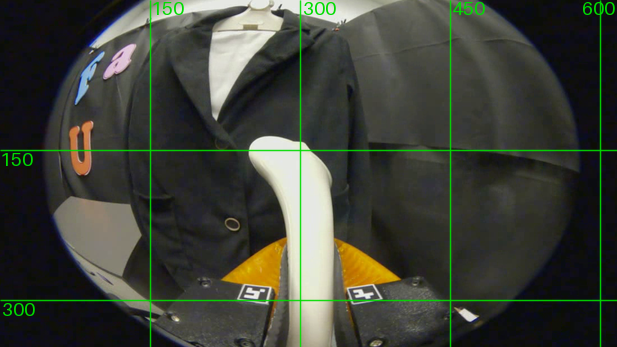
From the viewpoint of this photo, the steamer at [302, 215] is 11.4 centimeters away.
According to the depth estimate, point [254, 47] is 20.2 centimeters from the camera.
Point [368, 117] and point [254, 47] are 46.9 centimeters apart.
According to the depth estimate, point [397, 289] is 5.8 centimeters from the camera.
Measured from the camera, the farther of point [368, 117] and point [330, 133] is point [368, 117].
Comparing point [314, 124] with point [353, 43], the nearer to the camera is point [314, 124].
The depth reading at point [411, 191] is 45.7 centimeters.
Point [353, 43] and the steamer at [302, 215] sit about 87.2 centimeters from each other.
